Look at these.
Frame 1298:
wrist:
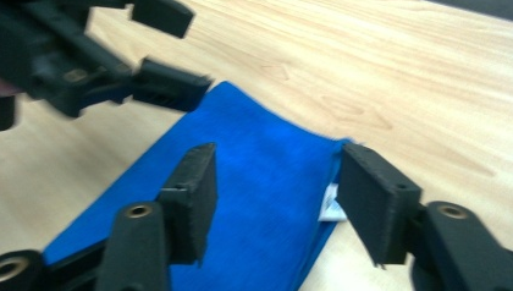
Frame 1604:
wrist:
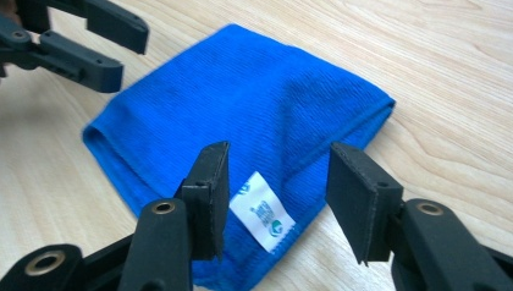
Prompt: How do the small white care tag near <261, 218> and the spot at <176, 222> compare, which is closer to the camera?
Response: The nearer one is the spot at <176, 222>.

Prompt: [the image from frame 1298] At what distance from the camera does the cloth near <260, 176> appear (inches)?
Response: It's about 7.7 inches away.

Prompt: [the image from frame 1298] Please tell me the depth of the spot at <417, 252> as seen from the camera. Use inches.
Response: Depth: 2.6 inches.

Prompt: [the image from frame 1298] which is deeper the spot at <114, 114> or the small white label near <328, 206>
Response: The spot at <114, 114> is more distant.

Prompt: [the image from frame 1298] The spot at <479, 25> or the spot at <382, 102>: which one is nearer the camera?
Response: Closer: the spot at <382, 102>

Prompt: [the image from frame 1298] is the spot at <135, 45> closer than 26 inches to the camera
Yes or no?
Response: Yes

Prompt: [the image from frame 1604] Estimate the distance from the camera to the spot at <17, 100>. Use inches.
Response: I'd say 9.7 inches.

